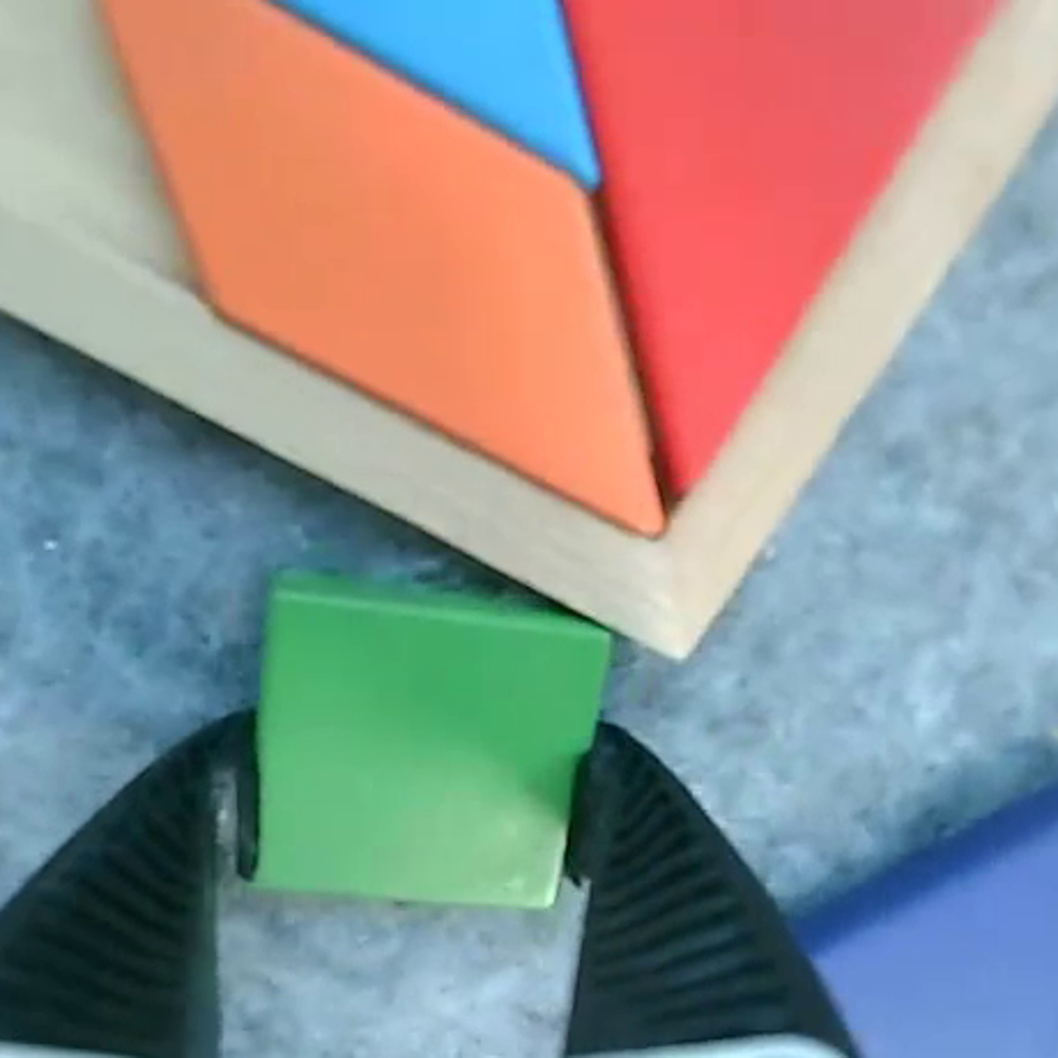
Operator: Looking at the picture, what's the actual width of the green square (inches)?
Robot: 1.4
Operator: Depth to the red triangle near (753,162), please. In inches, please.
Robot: 3.6
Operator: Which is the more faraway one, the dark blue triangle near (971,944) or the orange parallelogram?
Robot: dark blue triangle
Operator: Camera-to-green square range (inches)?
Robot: 4.2
